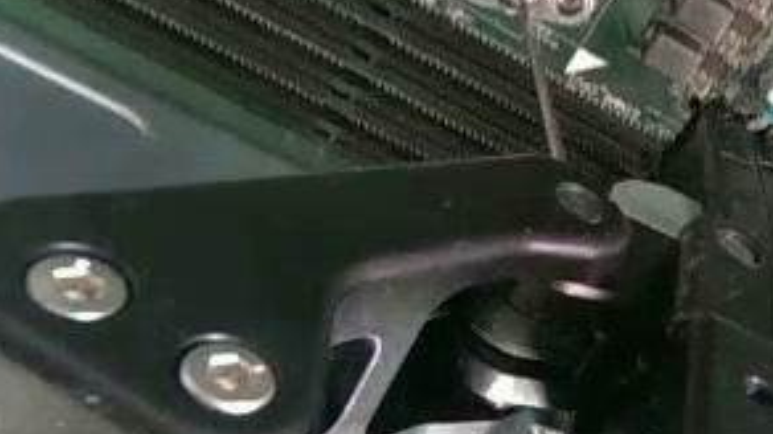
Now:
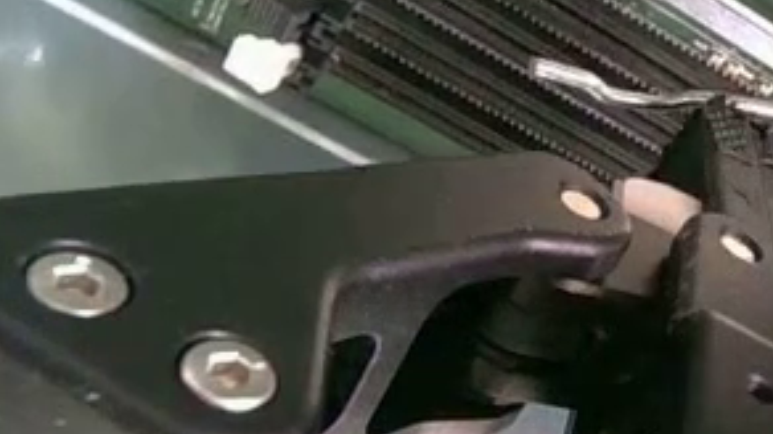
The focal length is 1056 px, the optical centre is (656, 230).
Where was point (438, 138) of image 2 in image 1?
[103, 41]
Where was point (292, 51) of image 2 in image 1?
out of view
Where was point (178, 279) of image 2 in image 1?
on the gripper
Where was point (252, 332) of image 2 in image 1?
on the gripper
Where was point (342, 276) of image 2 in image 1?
on the gripper
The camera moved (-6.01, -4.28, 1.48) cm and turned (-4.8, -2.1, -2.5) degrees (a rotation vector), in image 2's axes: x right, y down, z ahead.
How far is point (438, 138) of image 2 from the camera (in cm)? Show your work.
Match in image 1: (103, 41)
Lens distortion: small
With the camera's turn undone = (103, 41) rotated by (4.8, 2.1, 2.5) degrees = (152, -71)
Disparity in x = 152 − 438 = -286 px
Pixels from centre = 152 − 656 = -504 px
Depth = (focal length × move right − pixels from centre × move ahead) / disparity = (1056 × (-6.01) − (-504) × 1.48) / (-286) = (-6346.56 − (-745.92)) / (-286) = -5600.64 / (-286) = 19.6 cm
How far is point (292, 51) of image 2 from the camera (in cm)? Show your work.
Match in image 1: out of view, so can't triangulate
Depth ≈ 16.8 cm
